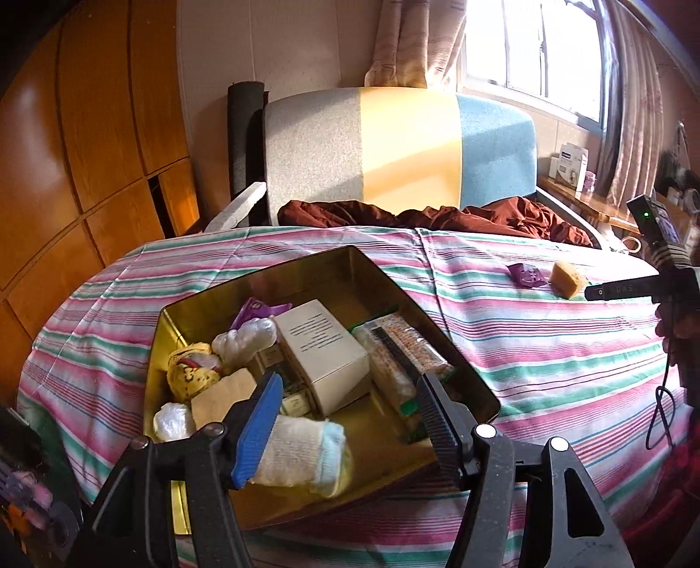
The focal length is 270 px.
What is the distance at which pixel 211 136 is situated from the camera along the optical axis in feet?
3.30

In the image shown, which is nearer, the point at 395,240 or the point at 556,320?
the point at 556,320

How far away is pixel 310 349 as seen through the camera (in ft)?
0.71

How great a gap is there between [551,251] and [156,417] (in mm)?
690

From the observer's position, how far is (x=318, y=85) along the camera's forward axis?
2.897ft

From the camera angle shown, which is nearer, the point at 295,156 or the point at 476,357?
the point at 476,357

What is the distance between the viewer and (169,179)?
35.37 inches

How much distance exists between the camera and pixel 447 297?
341 mm

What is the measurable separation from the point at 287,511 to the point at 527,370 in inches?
10.61

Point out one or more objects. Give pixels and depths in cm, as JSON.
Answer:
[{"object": "rolled white sock", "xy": [302, 455], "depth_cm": 15.4}, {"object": "gold metal tin", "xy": [460, 374], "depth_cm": 20.4}]

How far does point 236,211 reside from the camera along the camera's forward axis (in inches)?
28.11

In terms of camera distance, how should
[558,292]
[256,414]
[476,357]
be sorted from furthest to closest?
[558,292]
[476,357]
[256,414]

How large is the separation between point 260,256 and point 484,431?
44.6cm

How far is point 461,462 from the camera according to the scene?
6.4 centimetres

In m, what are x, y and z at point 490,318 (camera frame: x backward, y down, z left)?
(-0.303, 0.017, -0.178)

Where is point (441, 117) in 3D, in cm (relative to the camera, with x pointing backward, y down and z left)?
(-77.0, -69.5, -34.5)

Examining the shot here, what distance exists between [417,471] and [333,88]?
1301mm

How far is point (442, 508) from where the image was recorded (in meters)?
0.15
